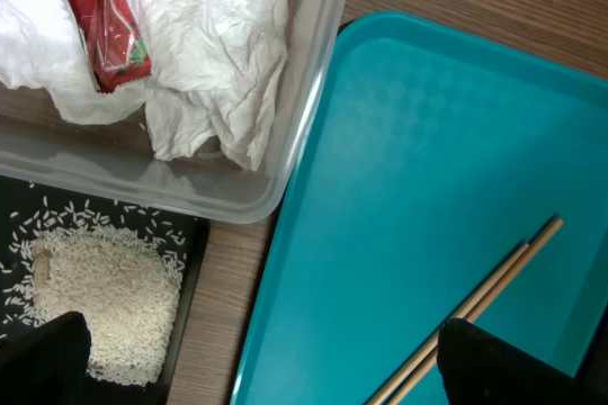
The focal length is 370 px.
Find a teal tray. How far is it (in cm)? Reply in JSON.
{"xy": [465, 144], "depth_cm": 28.8}
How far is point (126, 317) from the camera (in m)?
0.284
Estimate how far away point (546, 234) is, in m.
0.310
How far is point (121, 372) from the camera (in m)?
0.294
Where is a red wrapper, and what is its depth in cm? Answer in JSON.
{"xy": [118, 55], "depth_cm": 21.8}
